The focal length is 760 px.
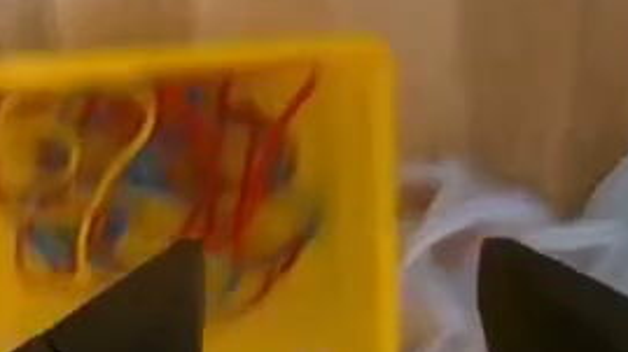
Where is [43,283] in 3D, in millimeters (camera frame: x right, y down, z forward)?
(-95, 38, 263)

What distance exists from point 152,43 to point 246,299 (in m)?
0.09

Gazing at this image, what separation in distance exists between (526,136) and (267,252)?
0.10 meters

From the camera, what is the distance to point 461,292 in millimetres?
241

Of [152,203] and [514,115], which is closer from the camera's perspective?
[152,203]

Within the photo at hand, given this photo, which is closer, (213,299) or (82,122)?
(82,122)

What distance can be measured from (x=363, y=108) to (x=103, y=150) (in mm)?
88

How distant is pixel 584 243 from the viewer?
10.04 inches

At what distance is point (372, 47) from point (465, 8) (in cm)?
7.3

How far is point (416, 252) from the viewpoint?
0.792 feet

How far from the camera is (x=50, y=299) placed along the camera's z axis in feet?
0.87

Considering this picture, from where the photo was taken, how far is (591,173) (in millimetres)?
282

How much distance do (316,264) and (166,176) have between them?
0.06 metres

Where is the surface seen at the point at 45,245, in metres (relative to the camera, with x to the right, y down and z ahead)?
(-0.092, 0.024, 0.256)

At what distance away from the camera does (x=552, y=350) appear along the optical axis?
8.6 centimetres

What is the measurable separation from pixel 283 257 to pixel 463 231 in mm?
62

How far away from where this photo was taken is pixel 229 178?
0.26 meters

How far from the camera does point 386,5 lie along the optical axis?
9.89 inches

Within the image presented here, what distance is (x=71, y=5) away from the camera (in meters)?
0.24

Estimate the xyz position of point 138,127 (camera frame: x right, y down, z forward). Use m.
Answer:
(-0.056, -0.016, 0.240)

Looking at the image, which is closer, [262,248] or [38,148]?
[38,148]
